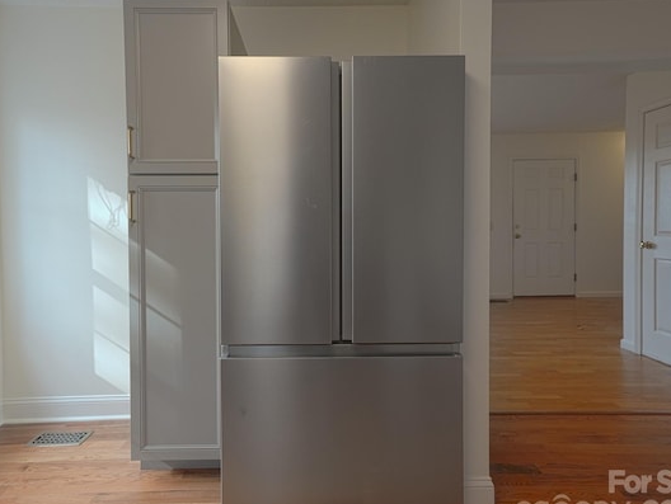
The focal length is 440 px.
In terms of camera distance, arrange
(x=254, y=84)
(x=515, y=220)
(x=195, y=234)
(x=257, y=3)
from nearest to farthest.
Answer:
(x=254, y=84)
(x=195, y=234)
(x=257, y=3)
(x=515, y=220)

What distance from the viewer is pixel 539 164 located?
616 cm

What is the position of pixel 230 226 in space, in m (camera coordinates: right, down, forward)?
(-0.37, -0.09, 1.54)

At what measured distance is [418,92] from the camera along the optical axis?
151 cm

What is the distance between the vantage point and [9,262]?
241 cm

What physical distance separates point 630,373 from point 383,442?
240 centimetres

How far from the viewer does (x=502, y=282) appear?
6.21 metres

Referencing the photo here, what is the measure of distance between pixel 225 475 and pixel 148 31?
1.77 m

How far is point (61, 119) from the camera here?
2.38 metres

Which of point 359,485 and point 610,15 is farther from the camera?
point 610,15

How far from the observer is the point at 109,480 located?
1925 millimetres

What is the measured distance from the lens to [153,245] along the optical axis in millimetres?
1857

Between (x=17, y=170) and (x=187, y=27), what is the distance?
53.6 inches

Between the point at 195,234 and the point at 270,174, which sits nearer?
the point at 270,174

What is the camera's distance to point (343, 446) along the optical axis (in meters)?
1.57

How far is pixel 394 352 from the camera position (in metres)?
1.58

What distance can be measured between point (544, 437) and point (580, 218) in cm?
478

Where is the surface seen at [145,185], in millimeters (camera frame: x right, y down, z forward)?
(-801, -279, 1837)

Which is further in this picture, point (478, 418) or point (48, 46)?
point (48, 46)

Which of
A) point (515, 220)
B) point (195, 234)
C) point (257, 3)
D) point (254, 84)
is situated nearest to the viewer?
point (254, 84)

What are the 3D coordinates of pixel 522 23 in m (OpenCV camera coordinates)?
(1.04, -1.27, 2.41)

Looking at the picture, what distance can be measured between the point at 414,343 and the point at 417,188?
551mm

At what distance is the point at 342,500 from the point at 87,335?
5.59ft
